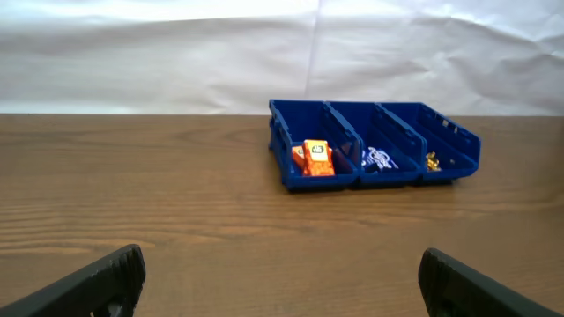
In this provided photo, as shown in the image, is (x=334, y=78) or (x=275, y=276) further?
(x=334, y=78)

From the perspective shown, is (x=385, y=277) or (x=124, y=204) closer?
(x=385, y=277)

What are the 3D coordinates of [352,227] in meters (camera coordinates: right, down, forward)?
(0.096, 0.085, 0.356)

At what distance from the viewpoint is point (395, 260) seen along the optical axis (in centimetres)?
31.9

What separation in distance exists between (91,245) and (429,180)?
1.506 ft

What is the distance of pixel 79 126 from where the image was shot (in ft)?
1.69

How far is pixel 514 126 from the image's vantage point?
2.342ft

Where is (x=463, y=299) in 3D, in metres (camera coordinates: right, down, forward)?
(0.047, 0.035, 0.070)

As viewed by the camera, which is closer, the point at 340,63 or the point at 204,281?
the point at 204,281

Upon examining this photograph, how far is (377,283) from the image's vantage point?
291 mm

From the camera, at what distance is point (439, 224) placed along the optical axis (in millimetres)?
375

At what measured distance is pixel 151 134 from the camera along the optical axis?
51.5 cm

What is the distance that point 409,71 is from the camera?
0.64m

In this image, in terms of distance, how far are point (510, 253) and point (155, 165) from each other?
1.601ft

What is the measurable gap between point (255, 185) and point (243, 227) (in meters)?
0.08

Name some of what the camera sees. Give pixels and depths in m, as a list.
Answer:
- distant tray [278, 144]: 0.441 m
- white backdrop [176, 61]: 0.540 m

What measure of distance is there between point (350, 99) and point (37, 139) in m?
0.60

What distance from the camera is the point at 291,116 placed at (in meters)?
0.50
